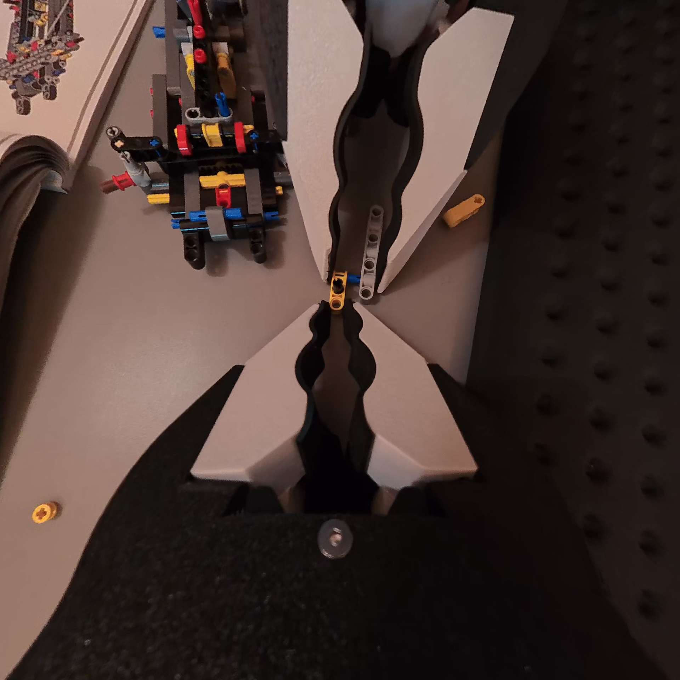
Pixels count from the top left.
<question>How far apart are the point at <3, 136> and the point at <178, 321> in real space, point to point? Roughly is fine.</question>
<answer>Estimated: 0.12 metres.</answer>
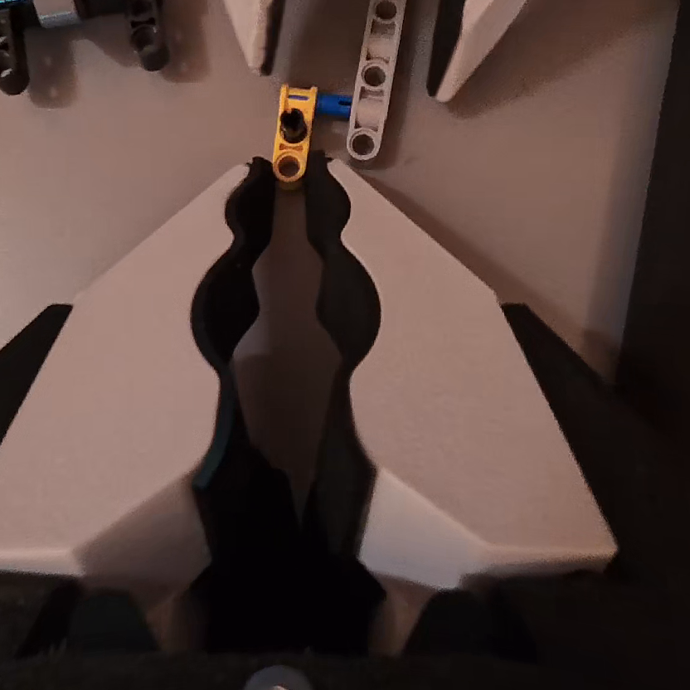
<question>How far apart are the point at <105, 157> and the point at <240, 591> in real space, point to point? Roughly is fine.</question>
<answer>Estimated: 0.10 metres.</answer>
